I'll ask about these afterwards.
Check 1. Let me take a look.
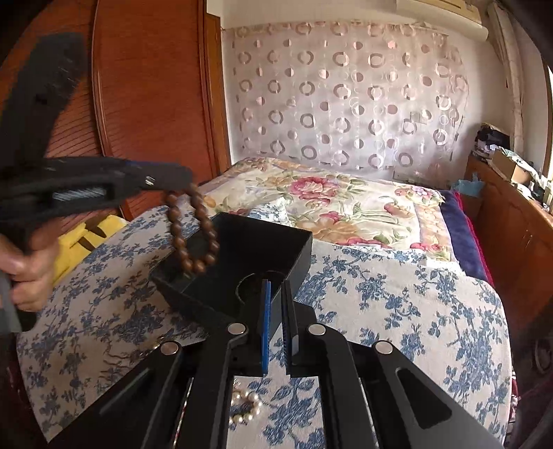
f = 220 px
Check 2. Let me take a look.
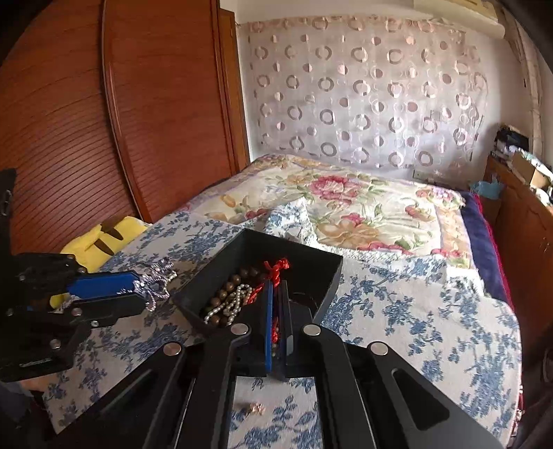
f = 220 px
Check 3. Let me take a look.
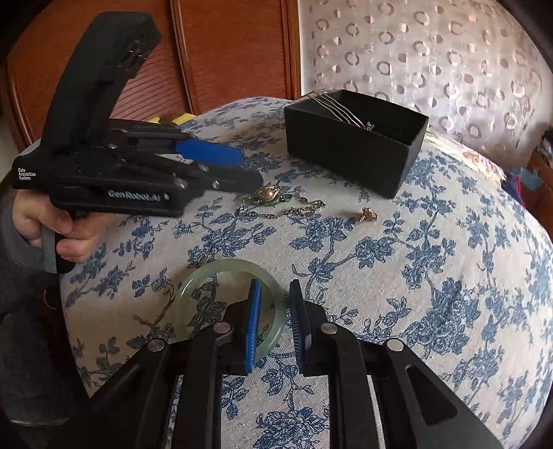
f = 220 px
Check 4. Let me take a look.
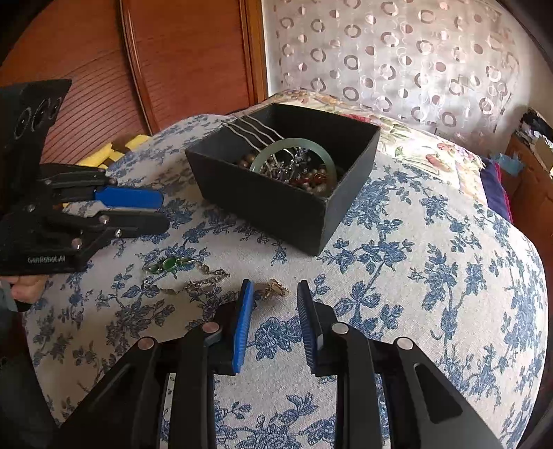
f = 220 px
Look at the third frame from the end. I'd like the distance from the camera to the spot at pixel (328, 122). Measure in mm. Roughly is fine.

1828 millimeters

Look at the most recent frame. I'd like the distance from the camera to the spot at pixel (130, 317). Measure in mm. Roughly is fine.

126 millimeters

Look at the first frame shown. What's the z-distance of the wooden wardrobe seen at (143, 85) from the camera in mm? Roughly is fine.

715 millimeters

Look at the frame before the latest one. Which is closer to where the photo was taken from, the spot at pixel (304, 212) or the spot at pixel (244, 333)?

The spot at pixel (244, 333)

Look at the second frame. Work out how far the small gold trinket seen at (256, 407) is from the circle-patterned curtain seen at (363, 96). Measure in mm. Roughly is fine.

2055 millimeters

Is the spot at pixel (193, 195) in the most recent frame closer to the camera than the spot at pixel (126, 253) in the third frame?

No

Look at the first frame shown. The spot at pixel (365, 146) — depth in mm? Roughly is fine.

1789 millimeters

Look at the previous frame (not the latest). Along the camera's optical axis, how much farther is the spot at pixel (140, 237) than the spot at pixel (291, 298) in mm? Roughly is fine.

66 millimeters

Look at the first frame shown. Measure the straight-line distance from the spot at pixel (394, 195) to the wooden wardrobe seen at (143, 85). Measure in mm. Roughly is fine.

1407 millimeters

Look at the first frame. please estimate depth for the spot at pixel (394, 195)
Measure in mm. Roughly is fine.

1048 millimeters

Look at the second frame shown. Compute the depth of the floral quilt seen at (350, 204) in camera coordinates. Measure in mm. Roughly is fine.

953 millimeters

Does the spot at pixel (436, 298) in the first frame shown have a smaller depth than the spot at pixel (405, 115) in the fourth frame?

Yes

